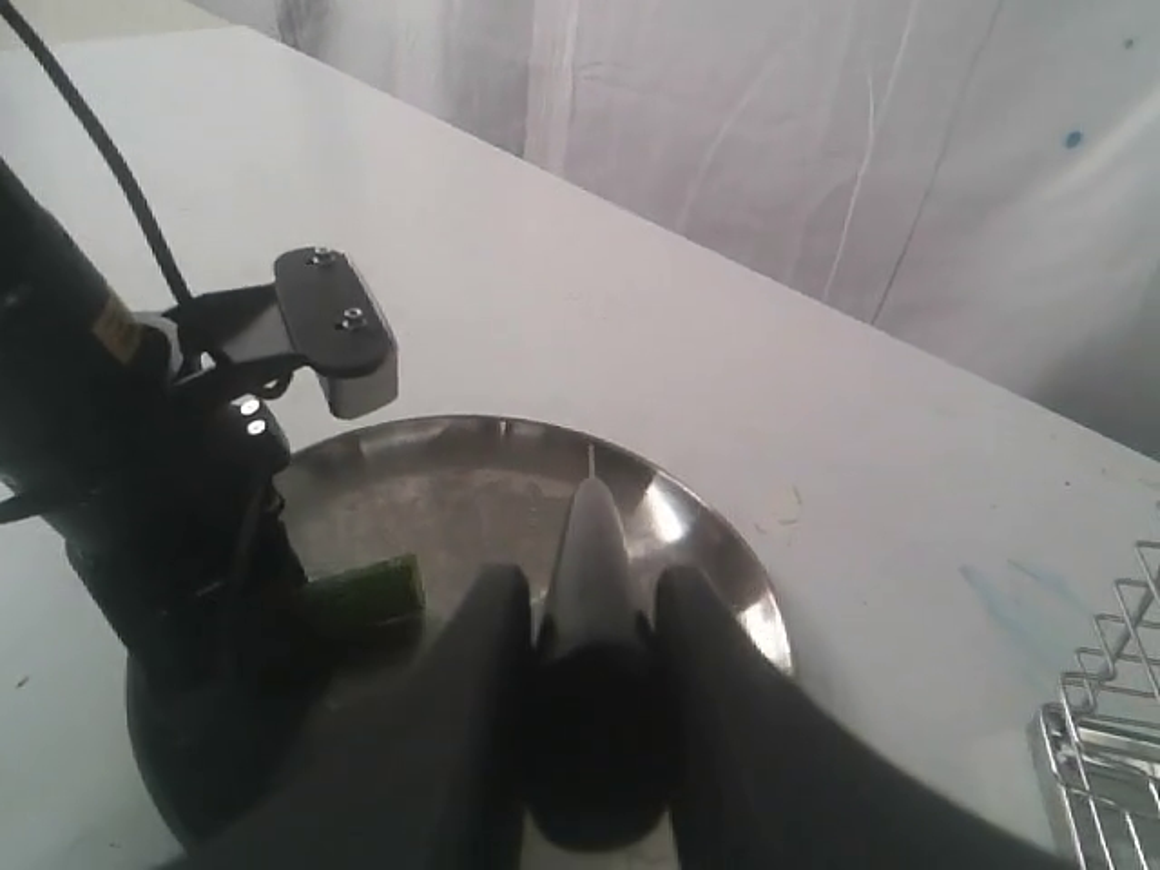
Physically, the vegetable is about 4 centimeters in length.
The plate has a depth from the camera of 44 centimeters.
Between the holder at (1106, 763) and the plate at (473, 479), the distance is 31 centimeters.
